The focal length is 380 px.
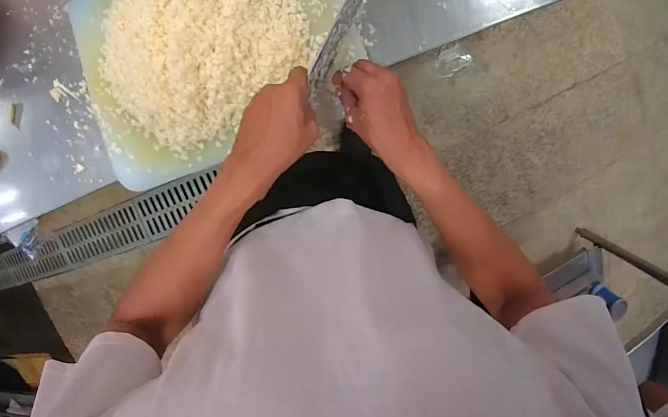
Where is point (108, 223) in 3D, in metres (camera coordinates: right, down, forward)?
(-1.009, 0.100, 1.513)

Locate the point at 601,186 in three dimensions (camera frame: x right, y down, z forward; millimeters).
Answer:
(1385, -40, 1607)

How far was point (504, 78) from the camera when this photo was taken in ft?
4.589

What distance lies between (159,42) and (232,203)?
24.4 cm

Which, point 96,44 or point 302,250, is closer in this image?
point 302,250

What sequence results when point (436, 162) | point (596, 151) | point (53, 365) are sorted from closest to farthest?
point (53, 365)
point (436, 162)
point (596, 151)

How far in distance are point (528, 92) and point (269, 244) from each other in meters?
1.462

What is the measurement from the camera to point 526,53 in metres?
1.394

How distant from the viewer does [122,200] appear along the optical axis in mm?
1459

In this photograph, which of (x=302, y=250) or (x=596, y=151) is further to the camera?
(x=596, y=151)

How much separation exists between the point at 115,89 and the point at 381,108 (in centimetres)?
37.2

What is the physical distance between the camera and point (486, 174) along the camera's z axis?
152.4cm

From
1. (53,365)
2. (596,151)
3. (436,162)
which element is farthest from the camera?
(596,151)

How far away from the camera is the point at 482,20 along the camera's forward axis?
485mm

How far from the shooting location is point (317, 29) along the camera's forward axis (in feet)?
1.480

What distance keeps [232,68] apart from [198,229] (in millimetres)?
216

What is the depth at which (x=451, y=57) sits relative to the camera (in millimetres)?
1381

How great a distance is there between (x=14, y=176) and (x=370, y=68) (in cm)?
64.9

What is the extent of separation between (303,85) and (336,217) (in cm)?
14.4

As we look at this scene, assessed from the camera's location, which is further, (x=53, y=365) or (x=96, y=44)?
(x=96, y=44)

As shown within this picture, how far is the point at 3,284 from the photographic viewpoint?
1.637 m

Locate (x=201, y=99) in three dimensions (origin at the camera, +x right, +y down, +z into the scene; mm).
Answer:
(-168, -137, 449)

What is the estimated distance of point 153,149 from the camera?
0.484m
